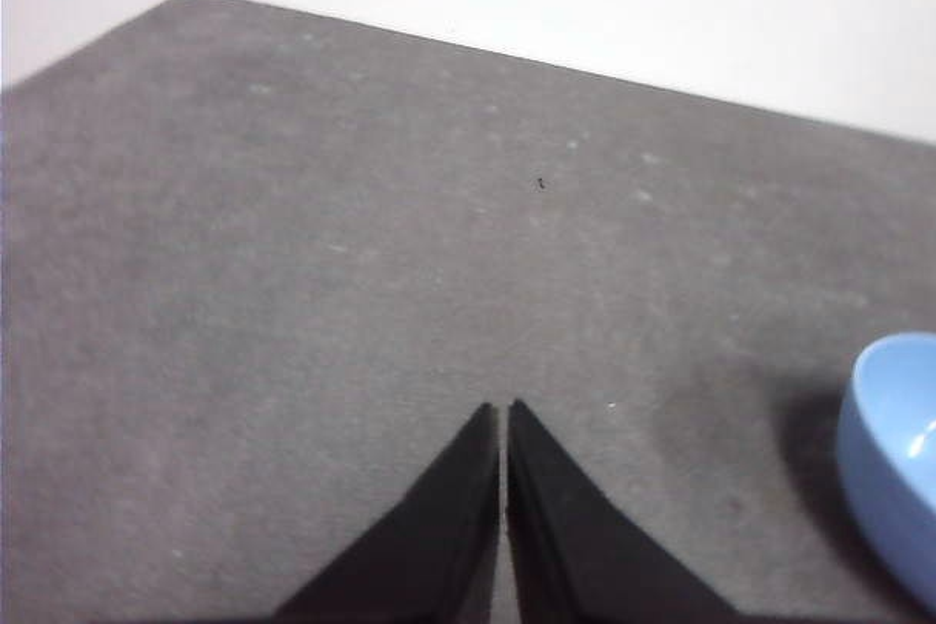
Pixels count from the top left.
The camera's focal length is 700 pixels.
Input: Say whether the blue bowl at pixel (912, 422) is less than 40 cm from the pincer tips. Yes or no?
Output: yes
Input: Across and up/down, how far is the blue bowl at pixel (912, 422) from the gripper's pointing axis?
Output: right: 17.7 cm and down: 10.5 cm
